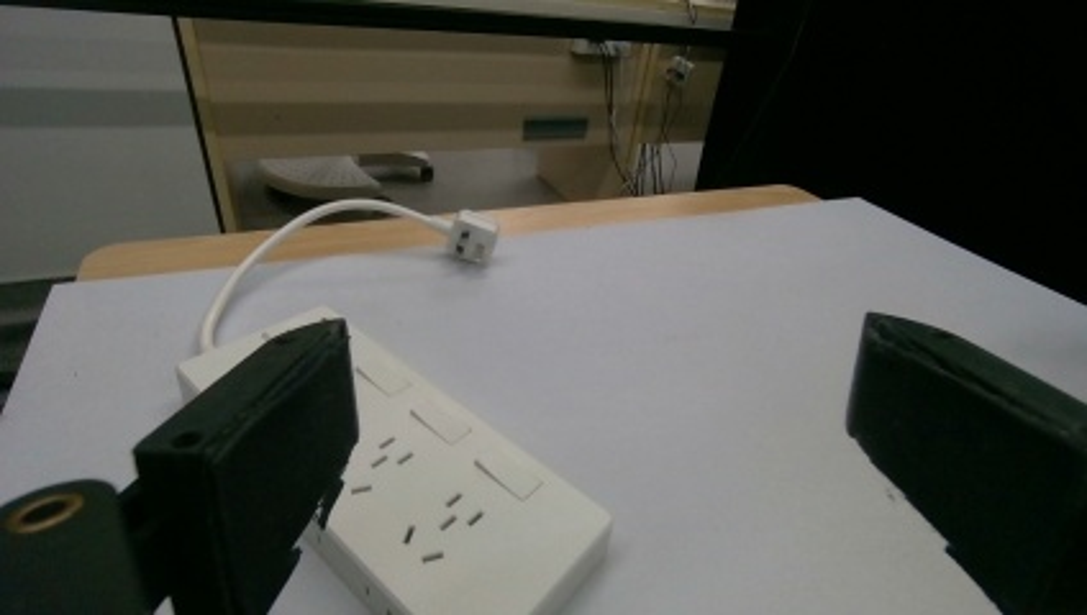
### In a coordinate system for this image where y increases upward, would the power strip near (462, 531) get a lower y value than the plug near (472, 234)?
yes

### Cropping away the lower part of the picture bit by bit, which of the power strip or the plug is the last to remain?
the plug

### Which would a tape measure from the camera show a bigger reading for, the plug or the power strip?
the plug

